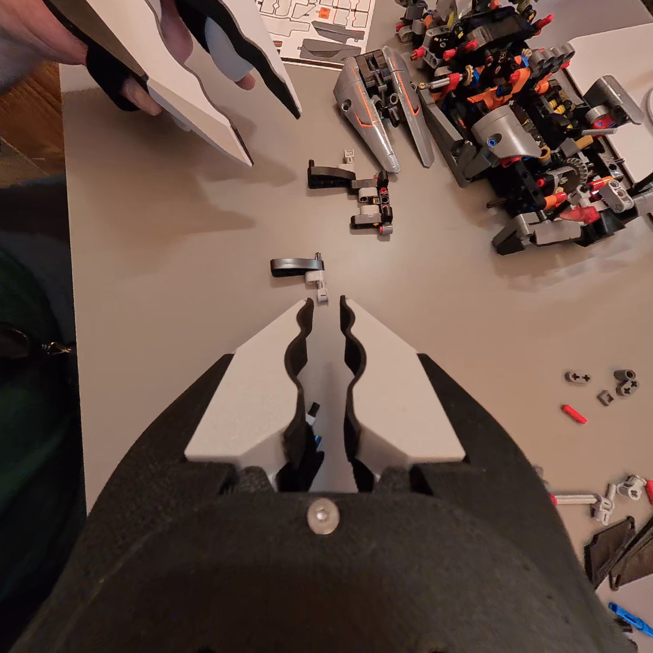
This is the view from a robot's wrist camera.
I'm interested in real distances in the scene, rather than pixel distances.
The segment joining the point at x=395, y=10 and the point at x=398, y=35 has a length of 3.4 cm.
Looking through the camera, the point at x=398, y=35 is about 26.9 cm away.
Comparing how far the point at x=395, y=10 and the point at x=589, y=99 are from the camera, the farther is the point at x=395, y=10.
Of the two, the point at x=577, y=468 and the point at x=436, y=172, the one nearest the camera is the point at x=577, y=468.
The distance between the lens and the point at x=338, y=471 is 18.0 cm.
